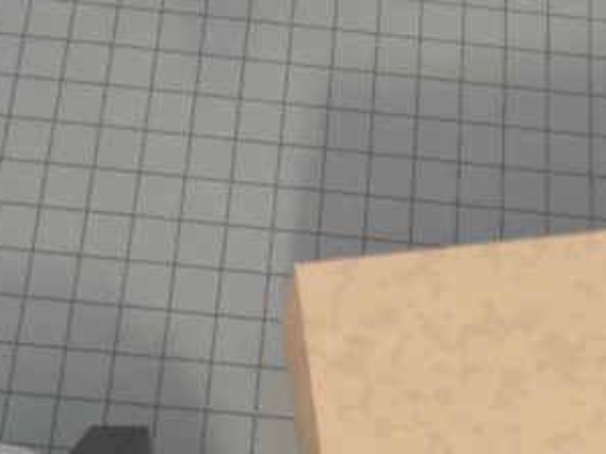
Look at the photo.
Out of pixel [355, 347] and pixel [191, 323], closest to the camera is pixel [355, 347].
Pixel [211, 388] is at a depth of 231 millimetres.
From where the picture was taken, pixel [418, 298] is about 195 millimetres away.
The depth of pixel [258, 175] is 246 millimetres.
The scene depth at pixel [552, 88] is 259 millimetres.
Pixel [187, 82] is at a depth of 252 millimetres.
